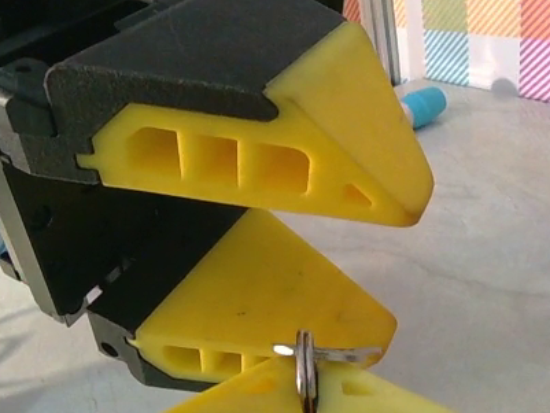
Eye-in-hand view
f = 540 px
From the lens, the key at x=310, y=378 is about 3 in away.
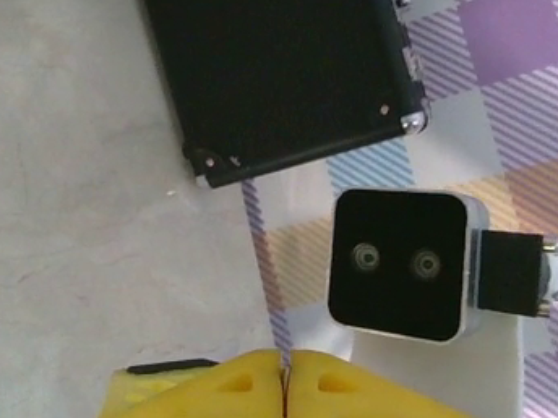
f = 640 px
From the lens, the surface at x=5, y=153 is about 15 in away.
